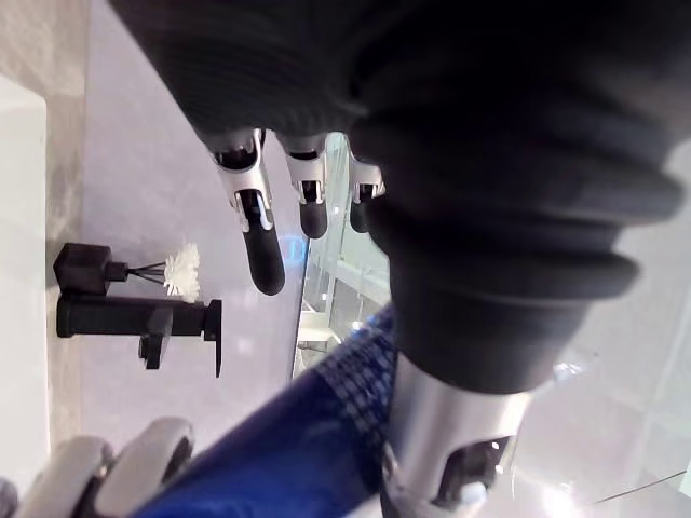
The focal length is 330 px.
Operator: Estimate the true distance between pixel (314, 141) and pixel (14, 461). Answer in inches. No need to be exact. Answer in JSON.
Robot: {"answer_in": 19}
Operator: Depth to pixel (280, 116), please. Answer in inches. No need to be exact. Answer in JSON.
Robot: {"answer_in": 3}
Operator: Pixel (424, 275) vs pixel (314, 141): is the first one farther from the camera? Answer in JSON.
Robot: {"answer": false}
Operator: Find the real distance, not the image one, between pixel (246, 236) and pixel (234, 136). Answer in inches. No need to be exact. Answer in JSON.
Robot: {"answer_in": 2}
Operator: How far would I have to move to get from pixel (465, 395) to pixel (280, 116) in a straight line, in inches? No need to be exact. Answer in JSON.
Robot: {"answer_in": 3}
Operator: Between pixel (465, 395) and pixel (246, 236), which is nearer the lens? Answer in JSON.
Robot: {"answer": "pixel (465, 395)"}
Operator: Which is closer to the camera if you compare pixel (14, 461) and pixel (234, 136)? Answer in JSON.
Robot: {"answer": "pixel (234, 136)"}
